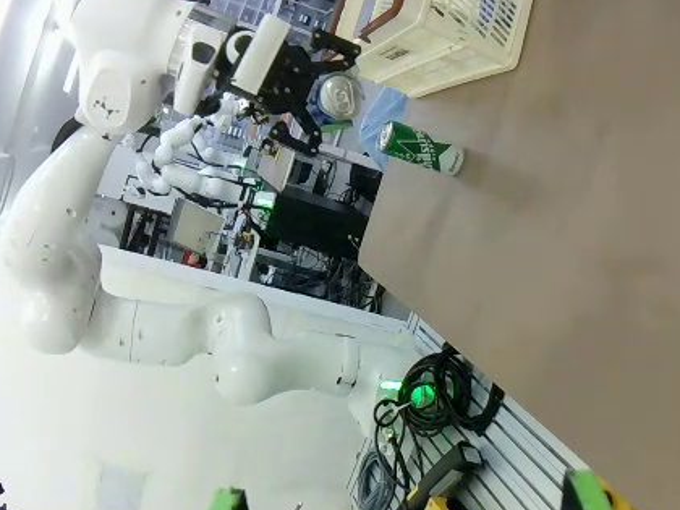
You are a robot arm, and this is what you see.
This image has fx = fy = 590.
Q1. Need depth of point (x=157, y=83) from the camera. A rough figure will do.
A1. 0.63 m

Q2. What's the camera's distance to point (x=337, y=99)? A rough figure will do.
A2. 0.62 m

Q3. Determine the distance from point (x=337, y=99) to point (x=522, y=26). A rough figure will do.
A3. 0.43 m

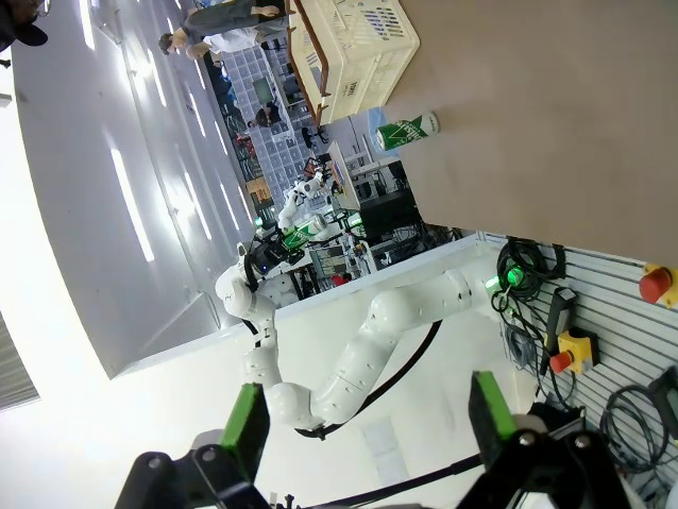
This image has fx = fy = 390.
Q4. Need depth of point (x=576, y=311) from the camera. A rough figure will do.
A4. 0.69 m

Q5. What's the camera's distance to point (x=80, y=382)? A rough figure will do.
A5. 1.63 m

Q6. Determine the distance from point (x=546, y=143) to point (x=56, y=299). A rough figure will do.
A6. 2.14 m

